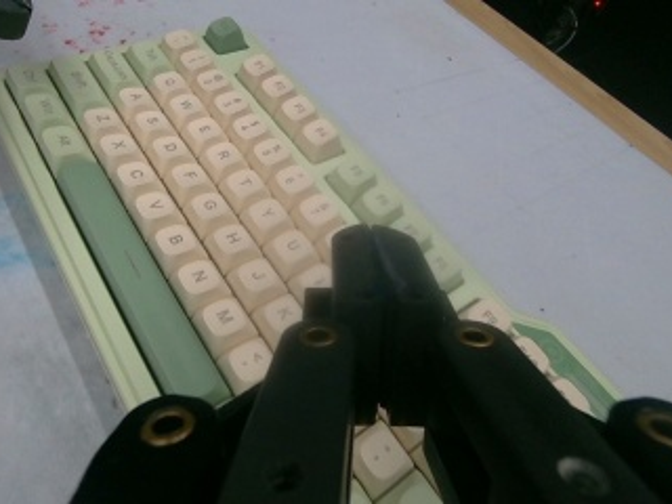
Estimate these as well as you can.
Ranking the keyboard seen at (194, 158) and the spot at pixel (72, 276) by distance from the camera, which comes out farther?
keyboard seen at (194, 158)
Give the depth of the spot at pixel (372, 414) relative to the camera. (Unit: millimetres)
83
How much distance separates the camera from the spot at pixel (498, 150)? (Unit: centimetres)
31.1
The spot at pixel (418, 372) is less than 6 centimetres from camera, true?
No
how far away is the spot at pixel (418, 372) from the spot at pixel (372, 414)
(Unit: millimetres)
12
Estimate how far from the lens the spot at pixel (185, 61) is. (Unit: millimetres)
234
